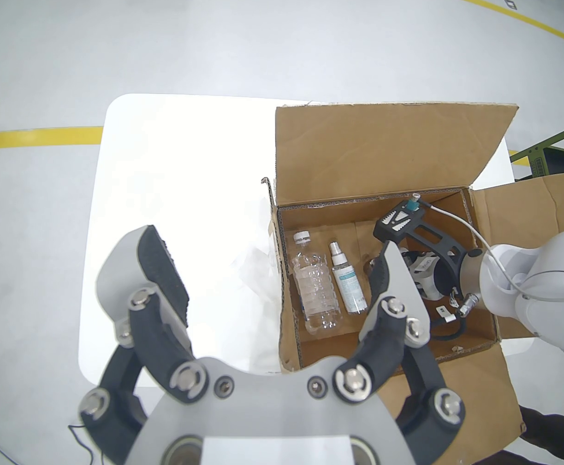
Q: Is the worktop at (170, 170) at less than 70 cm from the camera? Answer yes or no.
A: Yes.
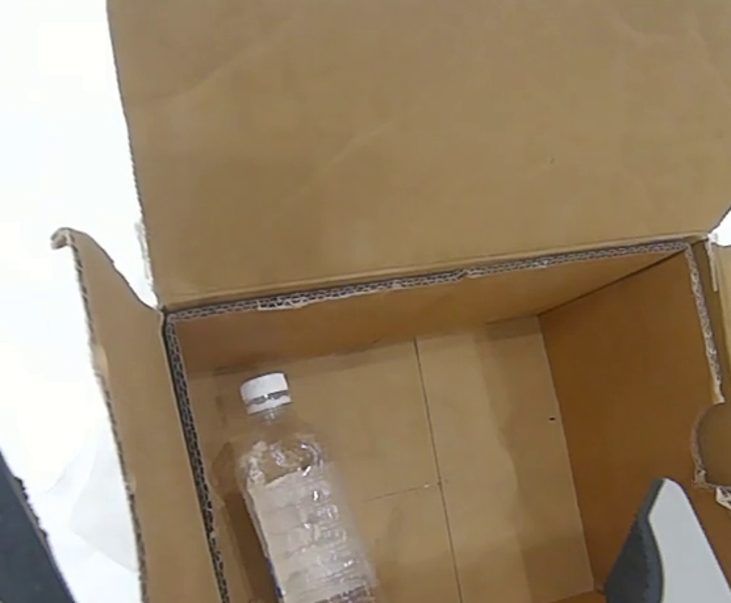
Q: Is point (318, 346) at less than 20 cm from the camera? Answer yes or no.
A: No.
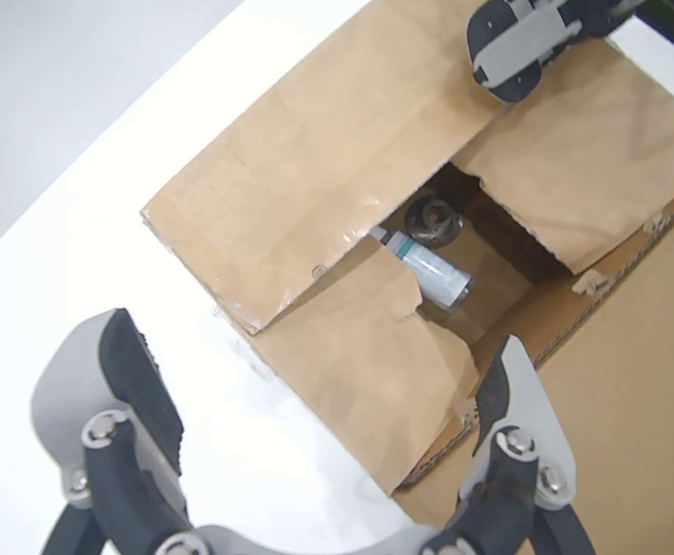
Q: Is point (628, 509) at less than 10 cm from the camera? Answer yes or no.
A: No.
